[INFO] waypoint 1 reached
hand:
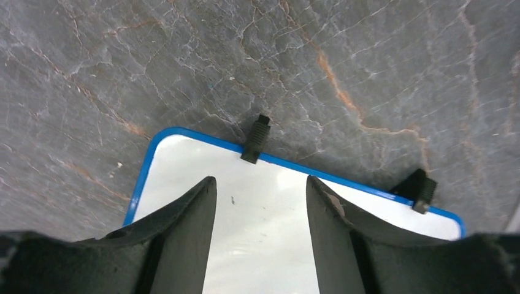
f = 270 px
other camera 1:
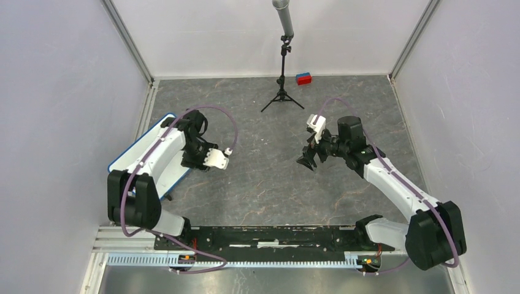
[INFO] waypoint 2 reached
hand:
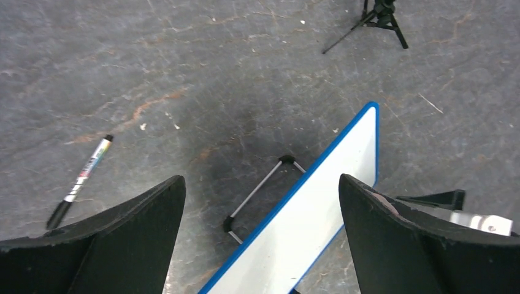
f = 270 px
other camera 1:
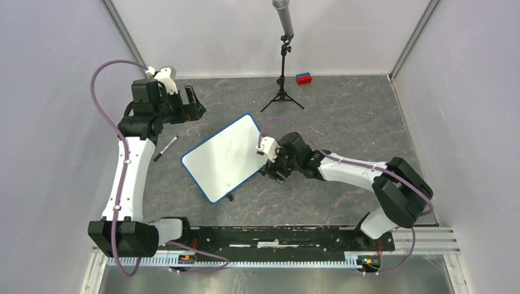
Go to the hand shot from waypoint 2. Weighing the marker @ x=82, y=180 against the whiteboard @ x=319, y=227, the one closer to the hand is the whiteboard.
